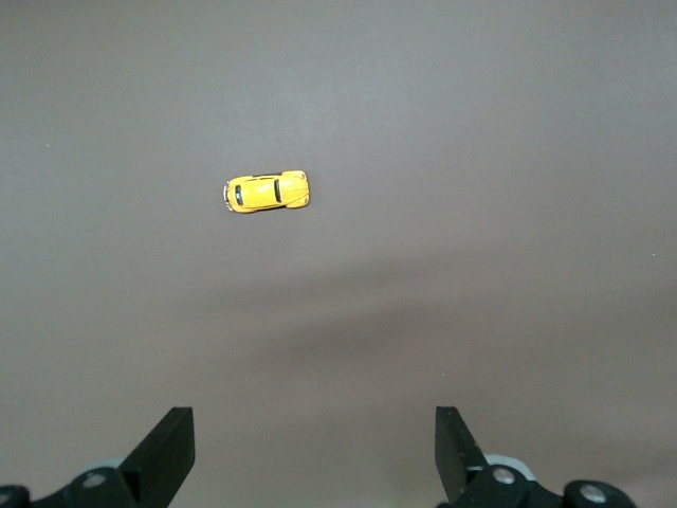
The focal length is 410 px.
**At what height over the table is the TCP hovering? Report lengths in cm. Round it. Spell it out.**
Forty-one centimetres.

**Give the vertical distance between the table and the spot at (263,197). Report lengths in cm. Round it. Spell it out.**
Three centimetres.

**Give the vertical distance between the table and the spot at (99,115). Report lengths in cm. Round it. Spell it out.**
Zero centimetres.

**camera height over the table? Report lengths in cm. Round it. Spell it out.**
Fifty-six centimetres.

